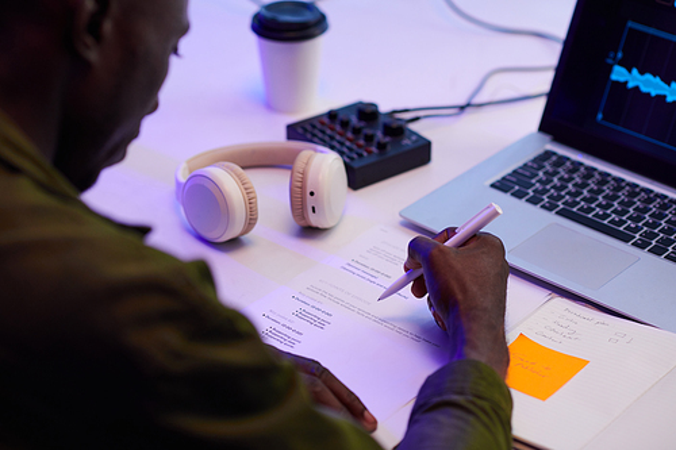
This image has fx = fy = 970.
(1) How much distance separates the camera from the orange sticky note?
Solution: about 83.8cm
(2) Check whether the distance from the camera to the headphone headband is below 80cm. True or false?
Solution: false
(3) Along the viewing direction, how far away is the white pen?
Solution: about 90.0cm
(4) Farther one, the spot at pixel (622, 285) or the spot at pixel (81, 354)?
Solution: the spot at pixel (622, 285)
